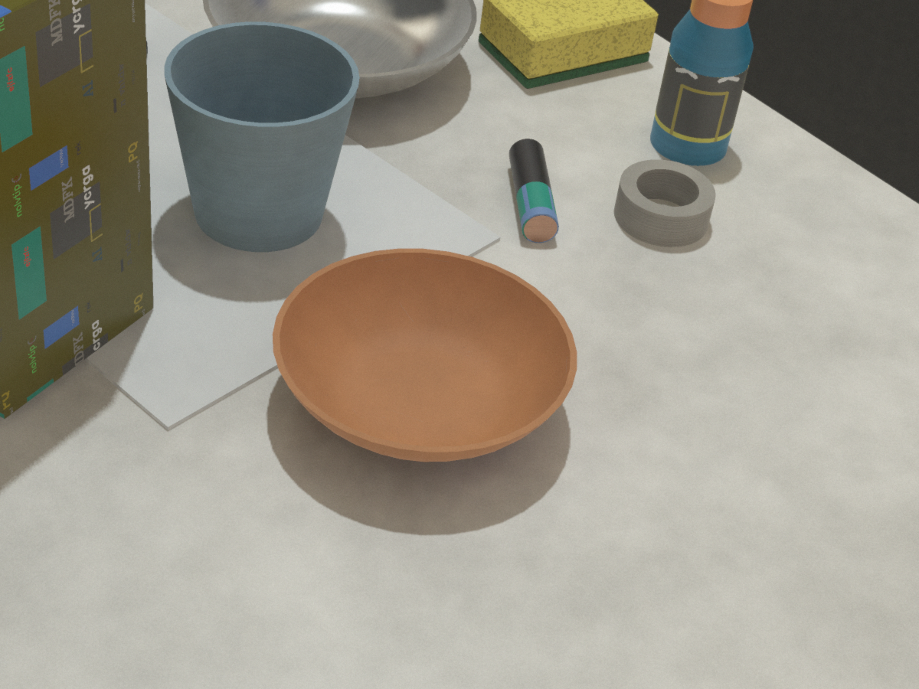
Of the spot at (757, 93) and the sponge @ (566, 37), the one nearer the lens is the sponge @ (566, 37).
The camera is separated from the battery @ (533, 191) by 80.2 cm.
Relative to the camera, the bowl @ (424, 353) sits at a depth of 72.1 cm.
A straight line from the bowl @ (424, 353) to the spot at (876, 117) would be 178.4 cm long.
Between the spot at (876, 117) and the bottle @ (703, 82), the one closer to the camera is the bottle @ (703, 82).
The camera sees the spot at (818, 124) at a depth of 232.8 cm.
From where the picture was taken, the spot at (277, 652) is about 59.7 cm away.
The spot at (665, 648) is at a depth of 61.8 cm.
